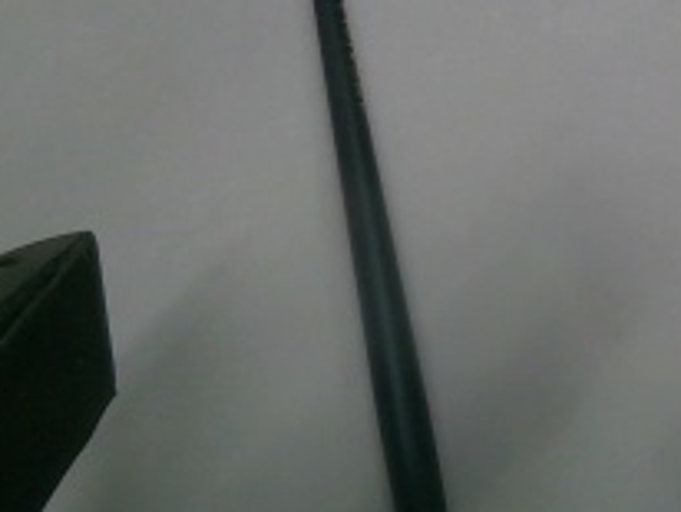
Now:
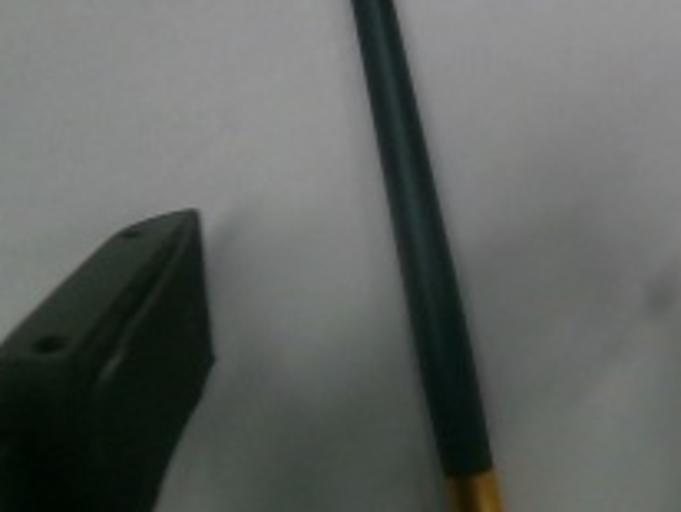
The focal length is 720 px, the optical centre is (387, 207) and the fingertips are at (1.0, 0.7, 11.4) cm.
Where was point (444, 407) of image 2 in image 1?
[404, 483]
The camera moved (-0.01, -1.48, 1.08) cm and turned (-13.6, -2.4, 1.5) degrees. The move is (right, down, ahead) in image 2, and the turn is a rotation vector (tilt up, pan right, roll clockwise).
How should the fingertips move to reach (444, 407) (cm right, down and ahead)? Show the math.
Same point in image 1: (404, 483)
Lens distortion: small
With the camera's turn undone = (404, 483) rotated by (13.6, 2.4, -1.5) degrees = (437, 300)
Parallax in y = 300 - 407 = -107 px
Pixels from centre = 300 - 207 = 93 px
Depth = (focal length · move down - pixels from centre · move ahead) / parallax = (720 · (-1.48) - 93 · 1.08) / (-107) = (-1065.6 - 100.44) / (-107) = -1166.04 / (-107) = 10.9 cm
Right of the camera = (x - centre x) · depth / focal length = (444 - 387) · 10.9 / 720 = 0.9 cm
Down from the camera = (y - centre y) · depth / focal length = (407 - 207) · 10.9 / 720 = 3.0 cm
From the fingertips = (right, down, depth) - fingertips = (0.9, 3.0, 10.9) - (1.0, 0.7, 11.4) = (-0.1, 2.3, -0.5) cm
Is that point where the fingertips would close? no
